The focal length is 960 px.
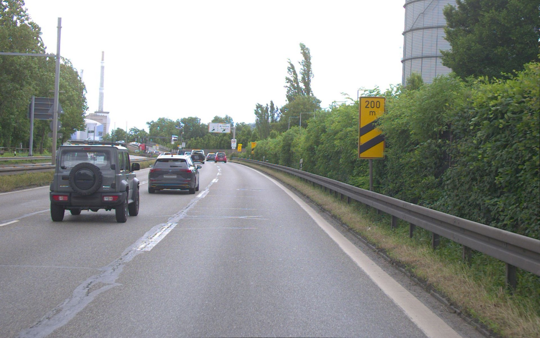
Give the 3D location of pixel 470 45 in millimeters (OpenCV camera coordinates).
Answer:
(6209, -3657, 29539)

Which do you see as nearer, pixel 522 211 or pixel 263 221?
pixel 522 211

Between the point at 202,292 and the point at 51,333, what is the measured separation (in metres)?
2.86

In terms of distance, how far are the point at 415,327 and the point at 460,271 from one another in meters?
2.92

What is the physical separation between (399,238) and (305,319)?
7443 millimetres

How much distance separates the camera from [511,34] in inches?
1144

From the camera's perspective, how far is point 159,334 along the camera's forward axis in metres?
8.24

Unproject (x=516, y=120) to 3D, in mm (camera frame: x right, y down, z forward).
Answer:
(3059, -556, 11868)

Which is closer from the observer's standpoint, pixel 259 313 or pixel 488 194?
pixel 259 313

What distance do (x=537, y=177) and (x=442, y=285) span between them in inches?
75.8

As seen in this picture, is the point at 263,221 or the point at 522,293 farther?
the point at 263,221

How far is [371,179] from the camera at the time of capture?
25.3 metres

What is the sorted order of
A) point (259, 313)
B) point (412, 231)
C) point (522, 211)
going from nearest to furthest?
point (259, 313), point (522, 211), point (412, 231)

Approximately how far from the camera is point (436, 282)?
36.0 feet

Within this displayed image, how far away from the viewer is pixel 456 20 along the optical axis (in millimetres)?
31652

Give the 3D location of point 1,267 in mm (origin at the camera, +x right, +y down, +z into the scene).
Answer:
(-3490, 1327, 12623)

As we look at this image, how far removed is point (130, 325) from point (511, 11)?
2232cm

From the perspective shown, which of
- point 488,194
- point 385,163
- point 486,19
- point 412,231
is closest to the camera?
point 488,194

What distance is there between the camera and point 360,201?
85.4ft

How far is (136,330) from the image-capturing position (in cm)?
839

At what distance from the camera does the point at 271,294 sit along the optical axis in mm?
10658

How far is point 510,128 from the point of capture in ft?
42.5

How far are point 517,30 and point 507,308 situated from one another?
21.5 m
